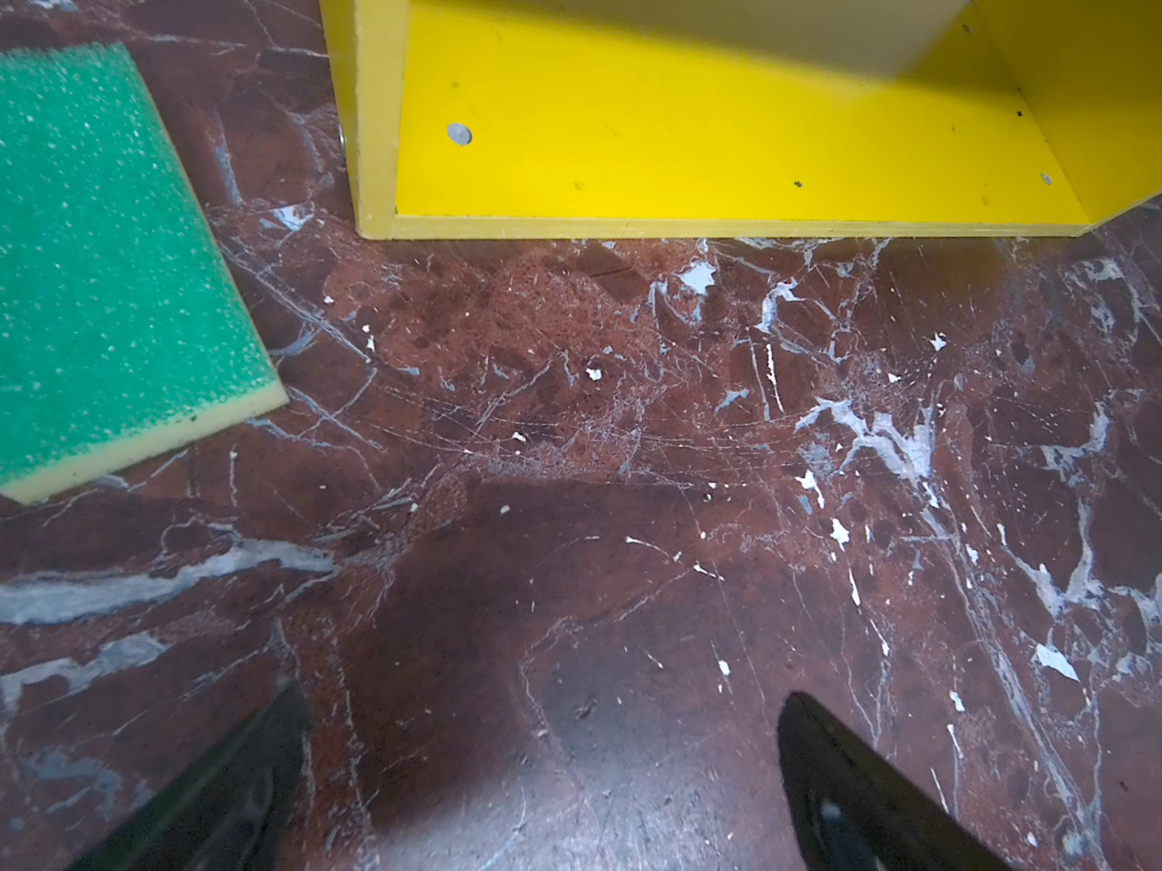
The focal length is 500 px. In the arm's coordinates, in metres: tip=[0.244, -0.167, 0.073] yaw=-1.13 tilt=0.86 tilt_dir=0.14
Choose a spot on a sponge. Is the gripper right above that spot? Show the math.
Sponge: at (91, 345)
Spot straight below the gripper: (464, 691)
Offset right in the image ≈ -0.107 m
Offset up in the image ≈ 0.083 m
Image right, in the arm's axes = (cos(yaw), sin(yaw)) = (cos(-1.13), sin(-1.13)) = (0.427, -0.904)
Image up, in the arm's axes = (-sin(yaw), cos(yaw)) = (0.904, 0.427)
Move = offset right · image right + offset up · image up = -0.107 · (0.427, -0.904) + 0.083 · (0.904, 0.427) = (0.029, 0.132) m
Goal = tip + move = (0.244, -0.167) + (0.029, 0.132) = (0.273, -0.035) m
Length of the move = √(0.029² + 0.132²) = 0.135 m
Lined up (within 0.02 m)? 0.135 ≥ 0.02, so no
